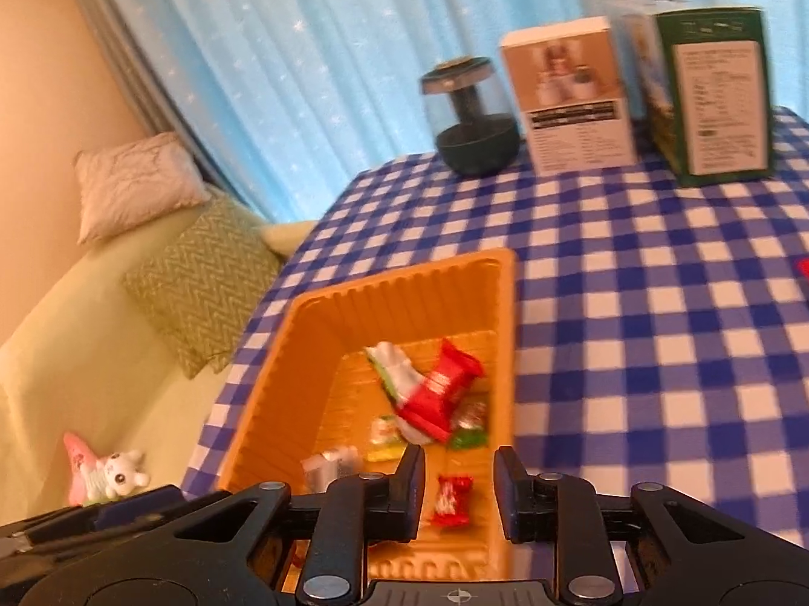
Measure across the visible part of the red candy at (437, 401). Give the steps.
True size ≈ 6.4 cm
Endpoints: (419, 430), (468, 354)
Apparent size = sqrt((468 - 419)^2 + (430 - 354)^2) = 90 px
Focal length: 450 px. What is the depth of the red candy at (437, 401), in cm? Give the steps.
Depth = focal length * true size / apparent size = 450 * 6.4 / 90 = 32.0 cm
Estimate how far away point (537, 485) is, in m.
0.099
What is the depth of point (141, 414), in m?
1.103
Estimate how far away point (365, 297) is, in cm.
39.8
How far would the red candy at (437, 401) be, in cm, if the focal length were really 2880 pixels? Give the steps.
Depth = focal length * true size / apparent size = 2880 * 6.4 / 90 = 204.8 cm
